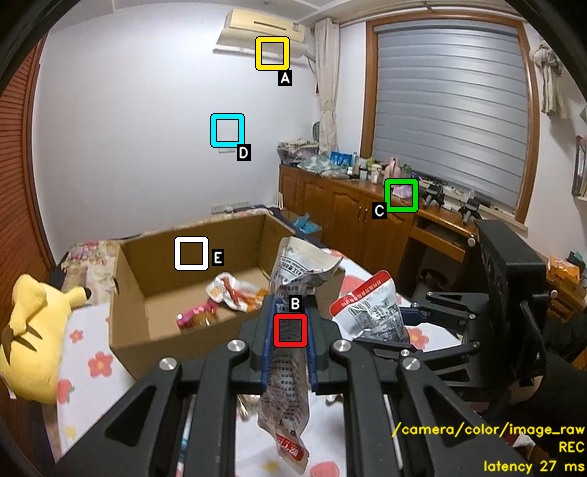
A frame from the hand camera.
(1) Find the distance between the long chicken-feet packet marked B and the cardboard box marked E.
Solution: 0.35 m
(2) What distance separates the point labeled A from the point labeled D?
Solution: 0.95 m
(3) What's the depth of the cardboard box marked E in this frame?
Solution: 0.41 m
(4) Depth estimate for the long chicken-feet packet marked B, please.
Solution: 0.11 m
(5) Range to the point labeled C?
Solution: 1.35 m
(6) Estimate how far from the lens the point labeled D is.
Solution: 1.84 m
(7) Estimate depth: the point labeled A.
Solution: 1.63 m
